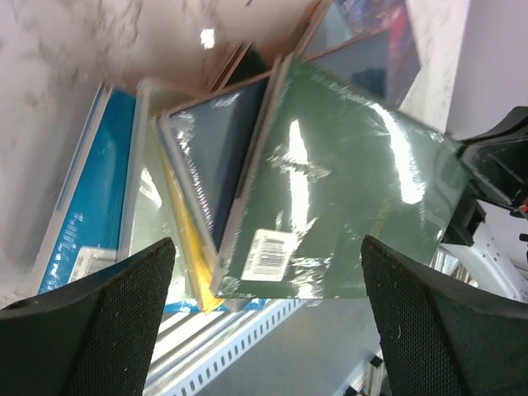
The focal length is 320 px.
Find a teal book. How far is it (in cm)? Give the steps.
Location: (343, 168)
Opposite edges: (313, 298), (382, 102)
Size in the image = √((382 - 313)² + (298 - 102)²) = 208 px
Actual size ≈ 15.1 cm
Distance = focal length × actual size / size in the image = 320 × 15.1 / 208 = 23.2 cm
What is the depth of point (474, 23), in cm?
62.1
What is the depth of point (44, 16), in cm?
19.0
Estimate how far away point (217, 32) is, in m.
0.27
